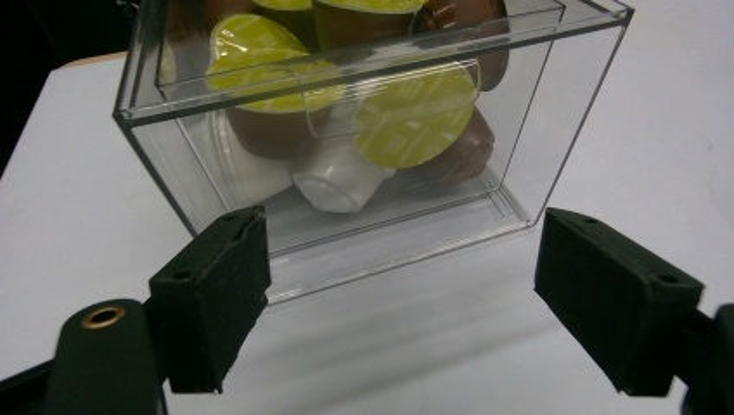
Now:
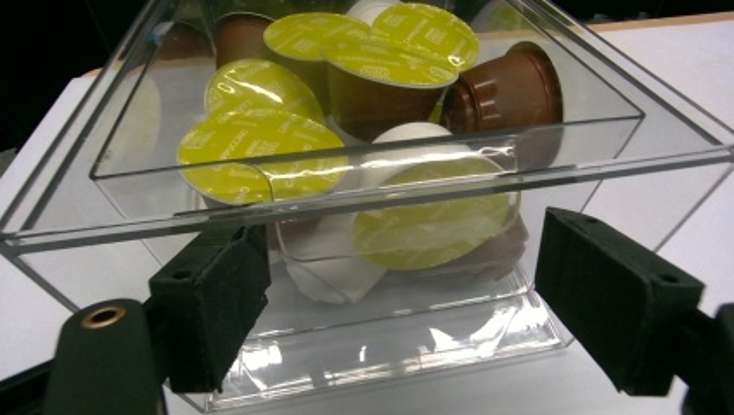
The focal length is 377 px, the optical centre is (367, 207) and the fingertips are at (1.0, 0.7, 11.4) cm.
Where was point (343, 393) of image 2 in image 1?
[352, 284]
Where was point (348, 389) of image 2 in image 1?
[356, 281]
